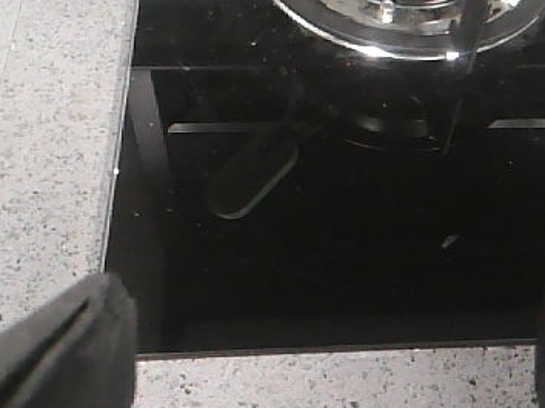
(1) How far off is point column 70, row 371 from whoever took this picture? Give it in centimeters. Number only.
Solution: 9.1
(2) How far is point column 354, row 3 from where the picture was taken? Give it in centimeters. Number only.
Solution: 39.3
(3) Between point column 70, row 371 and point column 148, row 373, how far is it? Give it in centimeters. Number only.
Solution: 21.6
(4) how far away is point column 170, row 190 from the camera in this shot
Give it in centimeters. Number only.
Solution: 34.4
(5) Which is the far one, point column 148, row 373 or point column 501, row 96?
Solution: point column 501, row 96
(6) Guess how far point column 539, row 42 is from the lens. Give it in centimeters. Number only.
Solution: 39.1
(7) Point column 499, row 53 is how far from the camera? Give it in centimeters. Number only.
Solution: 38.7
